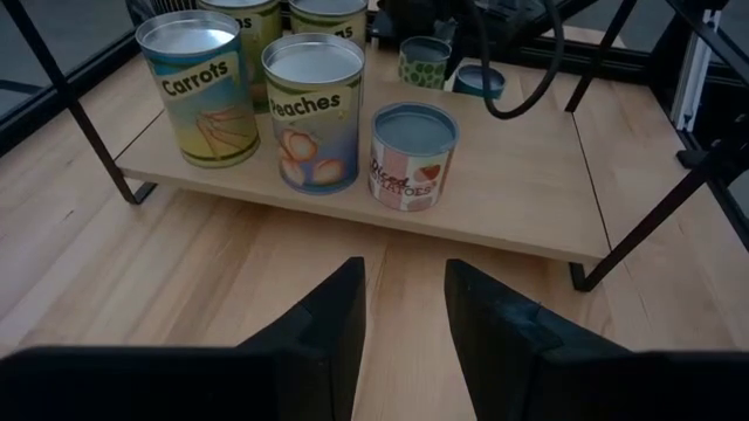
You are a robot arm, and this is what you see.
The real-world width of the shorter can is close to 5.8 cm.
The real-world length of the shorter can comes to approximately 8.2 cm.
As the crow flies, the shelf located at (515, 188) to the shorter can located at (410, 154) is 12.3 cm.
